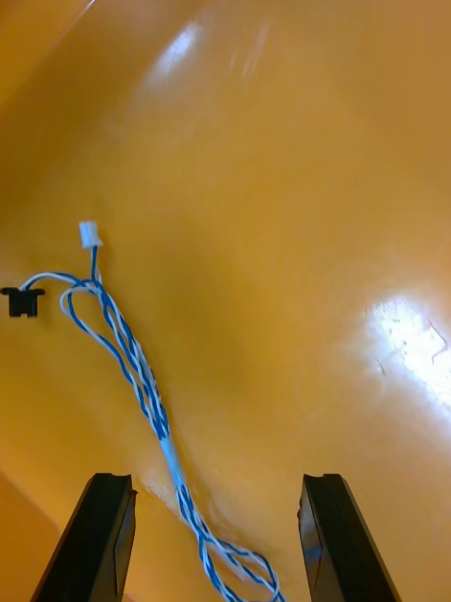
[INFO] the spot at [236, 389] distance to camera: 0.143 metres
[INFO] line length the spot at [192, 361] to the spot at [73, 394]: 0.050 metres
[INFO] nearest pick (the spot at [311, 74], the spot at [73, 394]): The spot at [311, 74]
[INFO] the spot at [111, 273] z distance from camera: 0.137 metres
